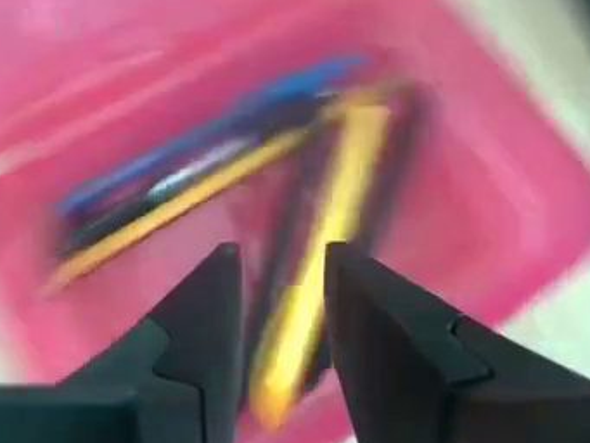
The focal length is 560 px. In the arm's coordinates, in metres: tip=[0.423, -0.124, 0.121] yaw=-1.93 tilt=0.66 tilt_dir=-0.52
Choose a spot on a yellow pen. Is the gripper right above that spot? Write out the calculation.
Yellow pen: at (293, 334)
Spot straight below the gripper: (212, 308)
Error right in the image ≈ 0.028 m
Error up in the image ≈ -0.011 m
Image right, in the arm's axes = (cos(yaw), sin(yaw)) = (cos(-1.93), sin(-1.93)) = (-0.352, -0.936)
Image up, in the arm's axes = (-sin(yaw), cos(yaw)) = (0.936, -0.352)
Move = error right × image right + error up × image up = 0.028 × (-0.352, -0.936) + (-0.011) × (0.936, -0.352) = (-0.020, -0.022) m
New position = tip + move = (0.423, -0.124) + (-0.020, -0.022) = (0.403, -0.146) m
Distance to move = √((-0.020)² + (-0.022)²) = 0.030 m
Lined up (within 0.02 m)? 0.030 ≥ 0.02, so no
